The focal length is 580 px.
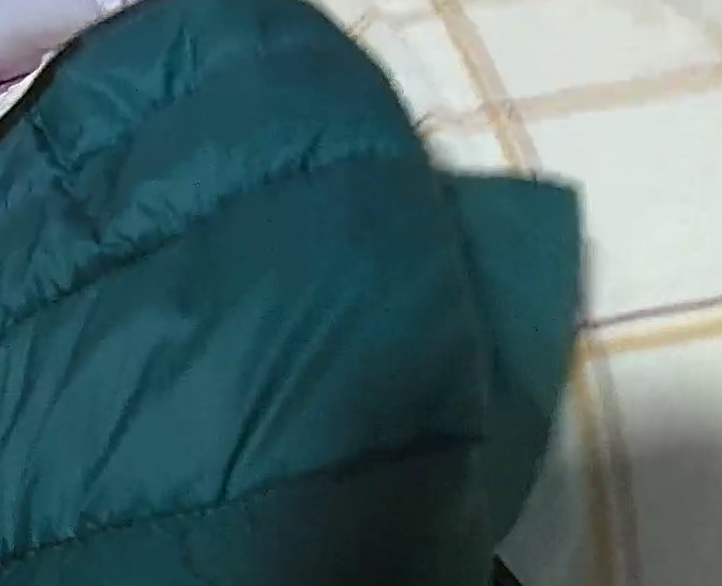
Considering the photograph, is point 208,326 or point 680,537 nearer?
point 208,326

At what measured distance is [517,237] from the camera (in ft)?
0.39

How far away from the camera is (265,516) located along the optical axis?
0.235 ft

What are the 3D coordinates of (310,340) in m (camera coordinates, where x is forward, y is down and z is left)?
(0.083, 0.007, 0.007)

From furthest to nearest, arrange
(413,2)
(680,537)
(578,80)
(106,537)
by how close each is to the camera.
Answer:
(413,2), (578,80), (680,537), (106,537)

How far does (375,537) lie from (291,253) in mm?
44

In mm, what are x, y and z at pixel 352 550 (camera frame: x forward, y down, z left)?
(68, 32, 0)

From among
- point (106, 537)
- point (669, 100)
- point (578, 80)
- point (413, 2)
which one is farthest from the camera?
point (413, 2)

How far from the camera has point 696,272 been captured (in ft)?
0.47

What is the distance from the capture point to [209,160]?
0.10 meters

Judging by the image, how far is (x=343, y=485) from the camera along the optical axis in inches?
2.92

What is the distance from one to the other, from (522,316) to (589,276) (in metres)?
0.05

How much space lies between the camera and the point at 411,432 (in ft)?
0.26

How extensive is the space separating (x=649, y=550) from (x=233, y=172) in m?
0.12

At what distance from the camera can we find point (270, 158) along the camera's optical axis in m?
0.10

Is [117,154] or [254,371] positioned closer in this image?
[254,371]

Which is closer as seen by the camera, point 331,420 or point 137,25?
point 331,420

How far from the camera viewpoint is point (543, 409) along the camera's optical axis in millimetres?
108

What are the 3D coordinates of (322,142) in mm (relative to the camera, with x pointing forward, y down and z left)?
(101, -27, 6)

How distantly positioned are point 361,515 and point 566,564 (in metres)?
0.07

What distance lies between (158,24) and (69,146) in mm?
36

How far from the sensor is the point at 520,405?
106 mm
